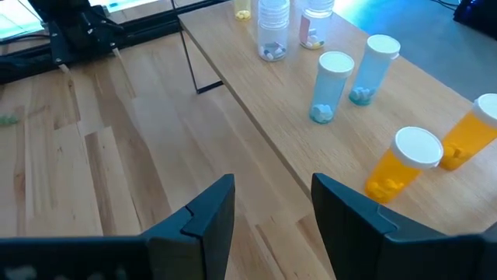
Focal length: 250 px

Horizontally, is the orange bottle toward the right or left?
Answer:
Right.
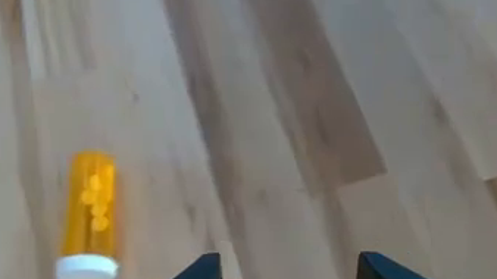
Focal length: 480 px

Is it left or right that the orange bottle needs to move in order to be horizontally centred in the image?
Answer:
Right.
